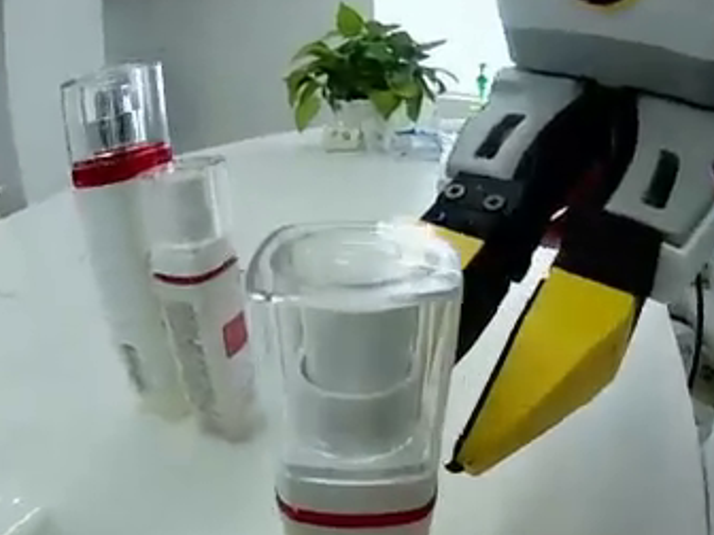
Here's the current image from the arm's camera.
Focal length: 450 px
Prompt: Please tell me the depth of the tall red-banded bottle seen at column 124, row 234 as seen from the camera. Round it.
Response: approximately 17 centimeters

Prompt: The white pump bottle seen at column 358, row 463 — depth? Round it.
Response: approximately 7 centimeters

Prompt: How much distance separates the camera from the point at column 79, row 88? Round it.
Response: approximately 15 centimeters

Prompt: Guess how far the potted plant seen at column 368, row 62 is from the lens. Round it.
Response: approximately 99 centimeters

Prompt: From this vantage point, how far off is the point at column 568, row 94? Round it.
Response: approximately 13 centimeters

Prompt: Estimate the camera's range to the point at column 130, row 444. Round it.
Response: approximately 18 centimeters

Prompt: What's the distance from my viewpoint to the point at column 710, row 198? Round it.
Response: approximately 9 centimeters

